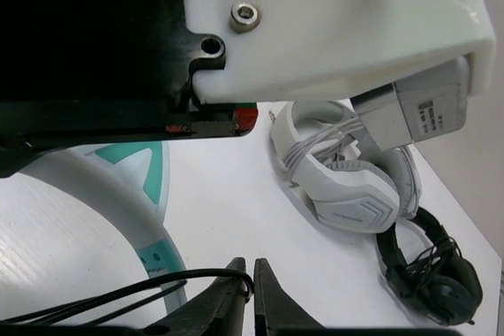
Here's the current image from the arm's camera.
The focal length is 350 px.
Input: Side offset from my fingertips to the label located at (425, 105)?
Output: right 4.8 centimeters
